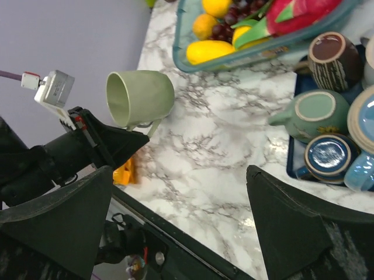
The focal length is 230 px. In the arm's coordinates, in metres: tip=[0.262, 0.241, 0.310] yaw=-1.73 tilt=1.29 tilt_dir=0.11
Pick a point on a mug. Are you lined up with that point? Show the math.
Mug: at (143, 94)
Where the gripper would land if it went straight down: (312, 195)
Error right in the picture ~ -0.156 m
Error up in the picture ~ 0.150 m
Picture right, in the arm's axes = (cos(yaw), sin(yaw)) = (cos(-1.73), sin(-1.73)) = (-0.159, -0.987)
Picture up, in the arm's axes = (-sin(yaw), cos(yaw)) = (0.987, -0.159)
Move = error right * picture right + error up * picture up = -0.156 * (-0.159, -0.987) + 0.150 * (0.987, -0.159) = (0.173, 0.130) m
Target = tip + move = (0.262, 0.241) + (0.173, 0.130) = (0.435, 0.371) m
Distance to move = sqrt(0.173**2 + 0.130**2) = 0.216 m
Lined up (within 0.02 m)? 0.216 >= 0.02, so no
